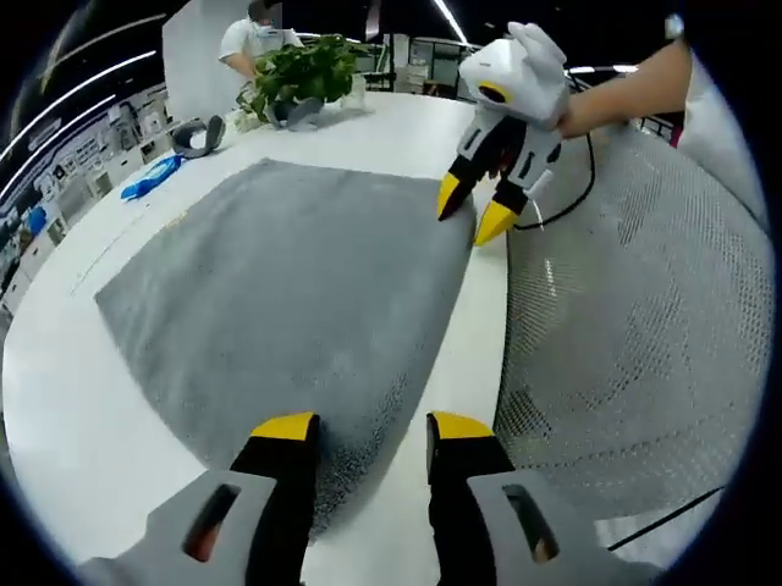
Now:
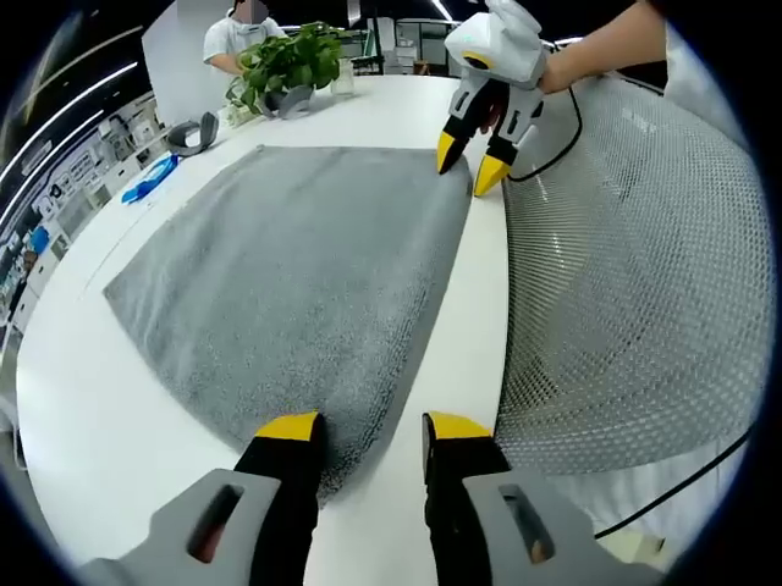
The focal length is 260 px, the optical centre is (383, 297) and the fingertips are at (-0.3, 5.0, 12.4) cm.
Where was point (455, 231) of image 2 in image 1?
[455, 277]
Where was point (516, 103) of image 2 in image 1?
[531, 144]
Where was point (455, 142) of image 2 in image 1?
[460, 185]
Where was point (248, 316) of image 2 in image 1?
[246, 343]
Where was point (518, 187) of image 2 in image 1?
[524, 234]
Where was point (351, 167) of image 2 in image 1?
[356, 193]
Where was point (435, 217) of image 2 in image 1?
[438, 258]
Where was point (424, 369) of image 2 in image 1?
[423, 403]
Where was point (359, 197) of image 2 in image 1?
[364, 227]
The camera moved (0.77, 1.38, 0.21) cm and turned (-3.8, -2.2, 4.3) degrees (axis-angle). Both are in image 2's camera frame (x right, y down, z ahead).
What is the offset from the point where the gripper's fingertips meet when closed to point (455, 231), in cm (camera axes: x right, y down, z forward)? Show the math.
In image 1: (455, 277)
Lens distortion: too large to triangulate
Estimated depth ≈ 20.6 cm
Right of the camera ≈ 6.0 cm
Down from the camera ≈ -5.5 cm
Offset = (right, down, depth) - fingertips = (6.0, -5.5, 20.6) - (-0.3, 5.0, 12.4) = (6.3, -10.5, 8.2) cm
Between the fingers? no
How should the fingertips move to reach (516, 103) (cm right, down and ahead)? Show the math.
In image 1: (531, 144)
Lens distortion: too large to triangulate
Estimated depth ≈ 16.2 cm
Right of the camera ≈ 12.1 cm
Down from the camera ≈ -17.6 cm
Offset = (right, down, depth) - fingertips = (12.1, -17.6, 16.2) - (-0.3, 5.0, 12.4) = (12.4, -22.6, 3.8) cm
Between the fingers? no
